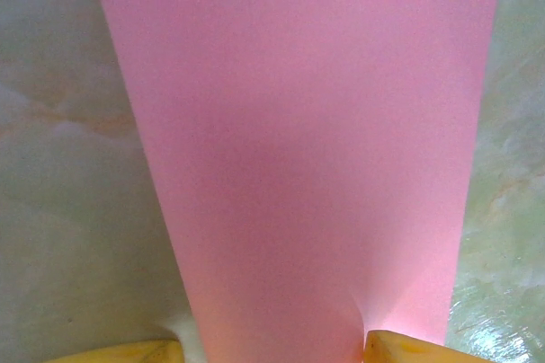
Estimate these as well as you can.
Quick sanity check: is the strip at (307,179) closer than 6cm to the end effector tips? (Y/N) Y.
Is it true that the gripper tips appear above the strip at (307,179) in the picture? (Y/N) N.
